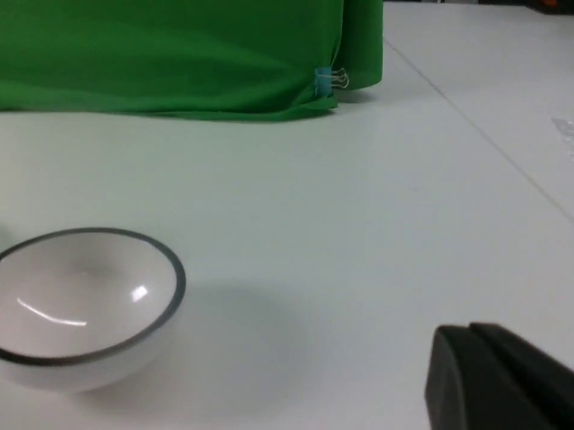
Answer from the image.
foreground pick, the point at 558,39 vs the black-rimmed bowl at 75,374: the black-rimmed bowl at 75,374
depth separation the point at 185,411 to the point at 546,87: 51.5 centimeters
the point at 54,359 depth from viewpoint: 24.1 centimeters
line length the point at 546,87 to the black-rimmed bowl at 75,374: 77.4 centimeters
